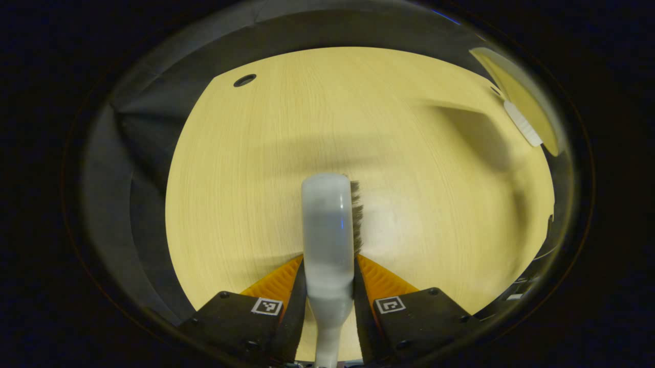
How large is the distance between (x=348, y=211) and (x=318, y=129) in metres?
0.114

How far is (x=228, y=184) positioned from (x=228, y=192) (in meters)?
0.011

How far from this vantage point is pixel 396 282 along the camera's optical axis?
8.6 cm

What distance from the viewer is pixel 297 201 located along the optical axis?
0.504 ft

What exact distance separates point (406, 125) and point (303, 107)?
0.446ft

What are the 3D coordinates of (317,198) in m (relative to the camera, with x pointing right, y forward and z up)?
(-0.007, 0.123, -0.010)

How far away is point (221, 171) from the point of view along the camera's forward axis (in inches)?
6.63

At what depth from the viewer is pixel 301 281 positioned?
0.329 ft

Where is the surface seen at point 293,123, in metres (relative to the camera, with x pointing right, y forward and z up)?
(-0.040, 0.182, 0.087)

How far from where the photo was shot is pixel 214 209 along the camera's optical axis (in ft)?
0.509

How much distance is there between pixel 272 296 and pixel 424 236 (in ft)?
0.482

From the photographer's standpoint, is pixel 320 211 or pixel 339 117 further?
pixel 339 117

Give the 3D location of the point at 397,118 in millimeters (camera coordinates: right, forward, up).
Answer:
(90, 180, 99)

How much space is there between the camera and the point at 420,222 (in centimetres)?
14.2

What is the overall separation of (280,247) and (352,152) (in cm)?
13.1

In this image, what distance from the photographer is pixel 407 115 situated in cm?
18.1

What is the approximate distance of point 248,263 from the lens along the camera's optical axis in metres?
0.136

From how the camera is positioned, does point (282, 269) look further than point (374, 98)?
No

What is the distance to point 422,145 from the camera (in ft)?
0.548

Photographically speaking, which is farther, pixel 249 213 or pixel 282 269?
pixel 249 213

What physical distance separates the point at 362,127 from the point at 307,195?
11.5 centimetres
